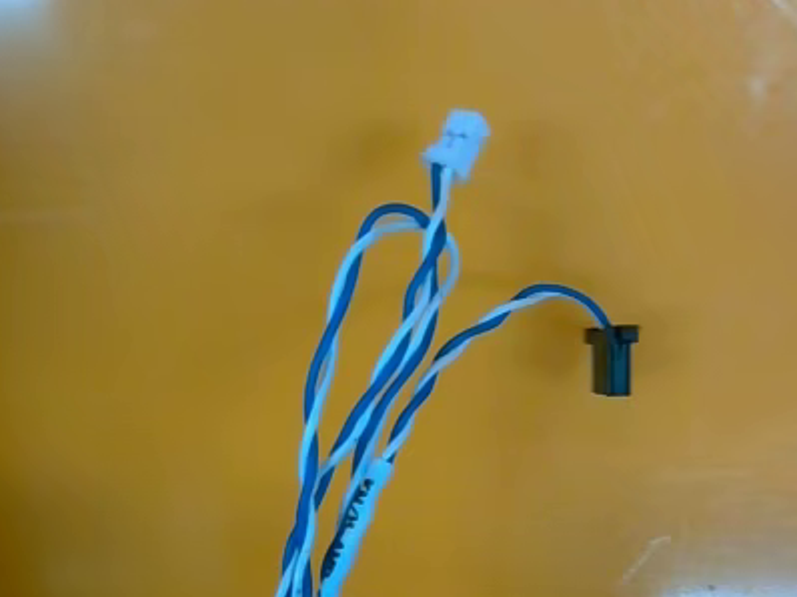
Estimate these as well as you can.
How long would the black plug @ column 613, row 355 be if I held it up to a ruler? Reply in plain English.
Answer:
The estimate for the length of the black plug @ column 613, row 355 is 0.4 inches.
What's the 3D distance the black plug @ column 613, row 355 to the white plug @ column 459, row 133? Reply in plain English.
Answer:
Straight-line distance, the black plug @ column 613, row 355 to the white plug @ column 459, row 133: 1.6 inches.
